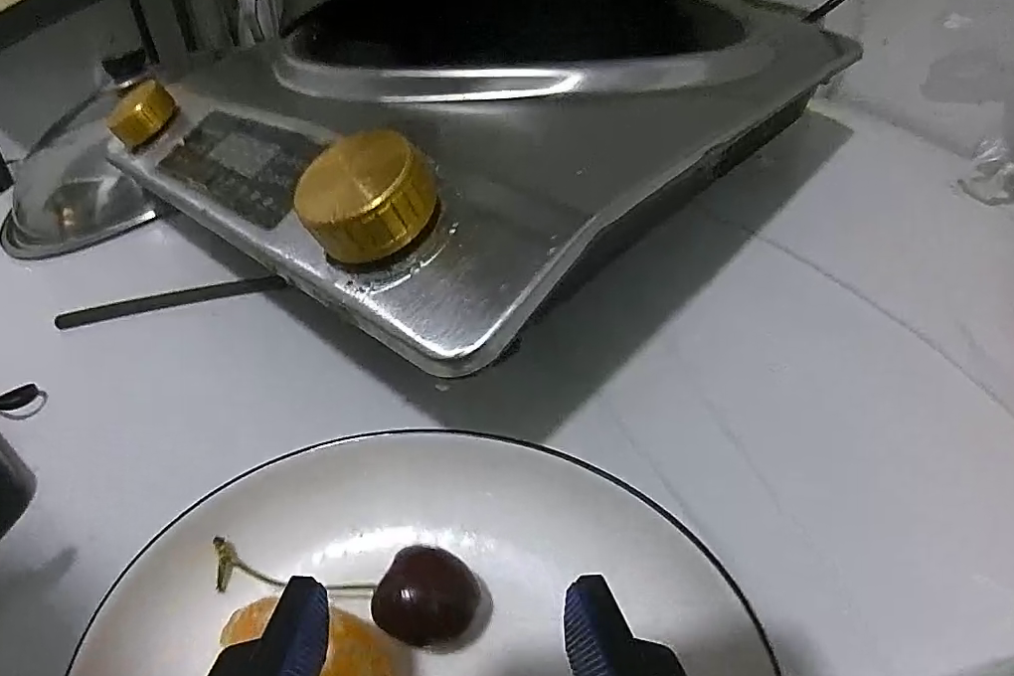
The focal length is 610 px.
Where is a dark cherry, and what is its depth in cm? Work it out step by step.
Location: (429, 596)
Opposite edges: (405, 641), (450, 552)
Apparent size = √((450 - 405)² + (641 - 552)²) = 100 px
Physical size ≈ 2.5 cm
Distance = focal length · physical size / apparent size = 610 · 2.5 / 100 = 15.2 cm
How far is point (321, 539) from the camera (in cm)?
17.5
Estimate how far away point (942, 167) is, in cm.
31.8
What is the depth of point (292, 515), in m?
0.174
